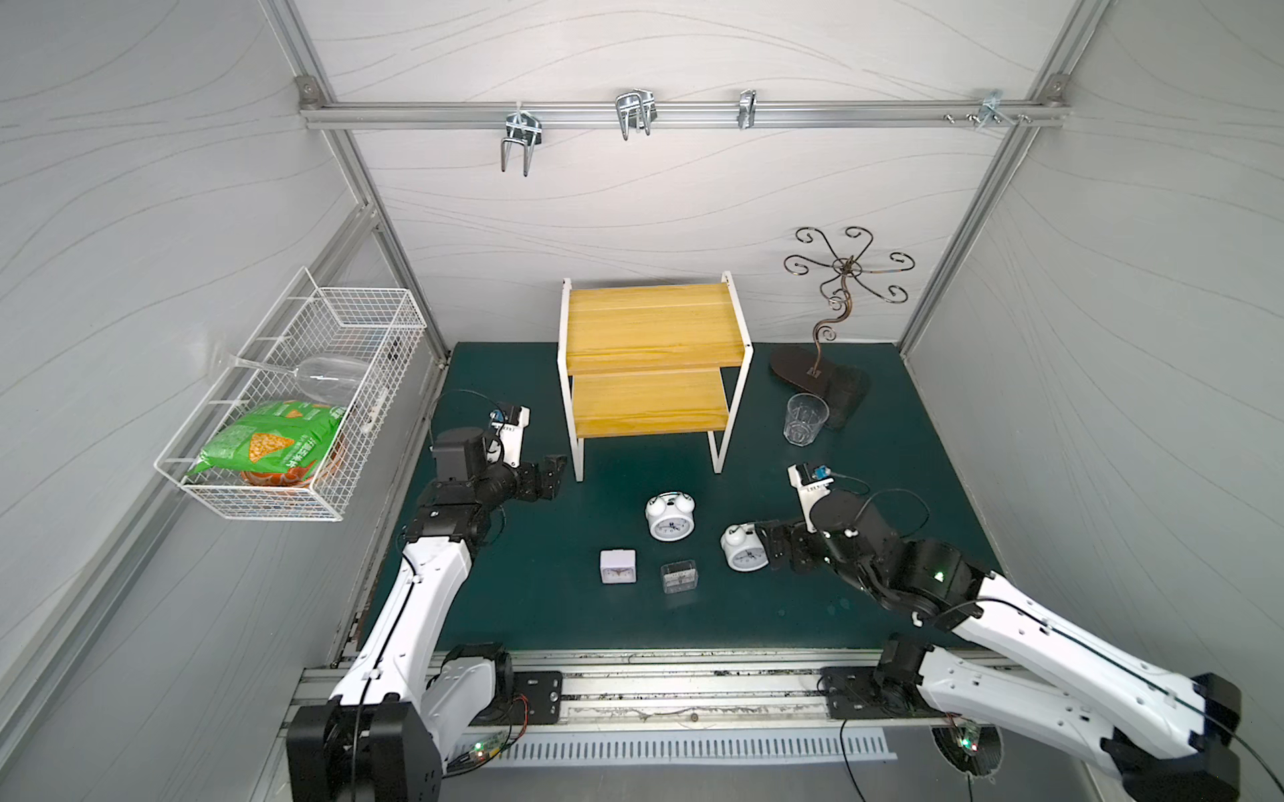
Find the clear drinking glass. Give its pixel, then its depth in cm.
(806, 413), 106.6 cm
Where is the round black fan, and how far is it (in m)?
(975, 748), 0.726 m
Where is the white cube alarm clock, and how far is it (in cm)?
(618, 567), 83.7 cm
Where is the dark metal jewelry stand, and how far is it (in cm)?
(841, 391), 100.1 cm
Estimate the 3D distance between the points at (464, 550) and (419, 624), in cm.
9.9
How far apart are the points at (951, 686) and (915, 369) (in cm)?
83.5
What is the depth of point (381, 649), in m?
0.437
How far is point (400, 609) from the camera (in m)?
0.471
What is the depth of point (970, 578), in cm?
50.2
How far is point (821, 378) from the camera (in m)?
1.155
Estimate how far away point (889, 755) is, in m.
0.709
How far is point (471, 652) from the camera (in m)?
0.655
